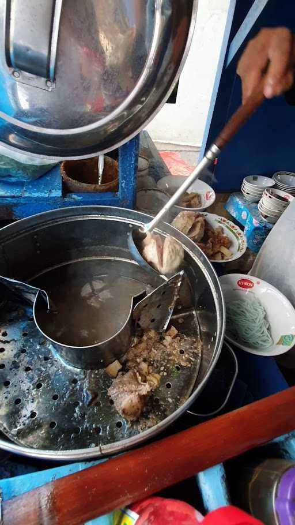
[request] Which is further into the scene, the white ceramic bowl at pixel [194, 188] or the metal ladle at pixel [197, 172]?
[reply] white ceramic bowl
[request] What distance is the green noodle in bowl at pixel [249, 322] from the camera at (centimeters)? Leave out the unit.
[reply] 66
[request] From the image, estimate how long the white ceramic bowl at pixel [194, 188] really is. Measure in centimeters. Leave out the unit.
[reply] 18
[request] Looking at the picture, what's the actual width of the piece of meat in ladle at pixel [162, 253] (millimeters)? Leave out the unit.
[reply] 78
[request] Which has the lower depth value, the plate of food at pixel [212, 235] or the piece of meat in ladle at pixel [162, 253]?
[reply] piece of meat in ladle
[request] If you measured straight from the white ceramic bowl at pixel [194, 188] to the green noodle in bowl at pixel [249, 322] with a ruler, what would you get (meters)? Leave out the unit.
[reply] 0.51
